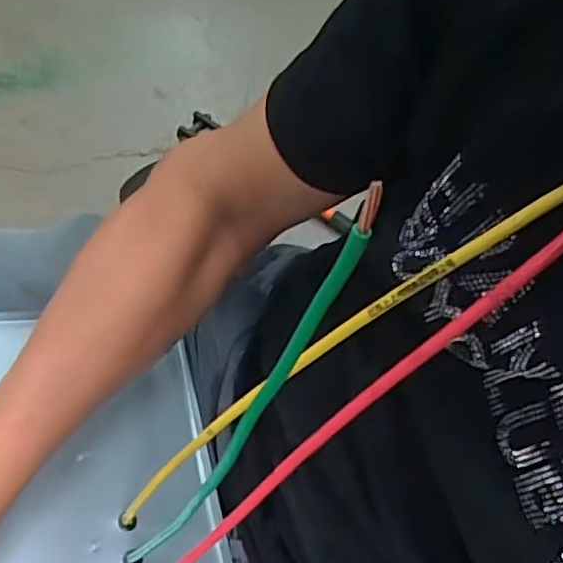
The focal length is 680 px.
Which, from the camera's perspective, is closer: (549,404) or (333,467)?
(549,404)

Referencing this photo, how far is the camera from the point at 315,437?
1.089 ft

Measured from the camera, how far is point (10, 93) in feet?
4.66

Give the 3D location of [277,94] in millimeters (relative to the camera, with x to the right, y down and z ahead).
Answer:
(-3, -107, 393)

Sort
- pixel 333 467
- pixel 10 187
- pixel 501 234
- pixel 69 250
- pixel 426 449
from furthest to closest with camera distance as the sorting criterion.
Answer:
pixel 10 187
pixel 69 250
pixel 333 467
pixel 426 449
pixel 501 234

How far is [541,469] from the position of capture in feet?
0.95

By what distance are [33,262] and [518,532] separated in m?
0.42

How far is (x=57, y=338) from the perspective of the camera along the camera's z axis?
1.297ft

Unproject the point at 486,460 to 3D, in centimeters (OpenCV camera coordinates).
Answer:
(9.6, 8.4, 32.7)

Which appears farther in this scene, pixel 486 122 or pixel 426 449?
pixel 426 449

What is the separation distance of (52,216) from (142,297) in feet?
3.25

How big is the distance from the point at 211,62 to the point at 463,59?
1293 millimetres

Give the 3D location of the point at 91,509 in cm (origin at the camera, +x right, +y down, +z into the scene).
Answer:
(-13.2, 15.9, 46.4)

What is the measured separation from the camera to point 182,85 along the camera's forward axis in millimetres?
1460

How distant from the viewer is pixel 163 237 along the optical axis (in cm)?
40.5

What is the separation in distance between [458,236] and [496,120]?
2.13 inches

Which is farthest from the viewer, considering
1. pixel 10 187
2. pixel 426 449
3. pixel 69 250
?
pixel 10 187

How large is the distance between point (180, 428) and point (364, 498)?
189 millimetres

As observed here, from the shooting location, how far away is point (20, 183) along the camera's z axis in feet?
4.21

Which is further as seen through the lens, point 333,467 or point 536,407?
point 333,467

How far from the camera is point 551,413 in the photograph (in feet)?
0.96

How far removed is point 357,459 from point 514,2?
22.6 centimetres

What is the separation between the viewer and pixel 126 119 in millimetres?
1403
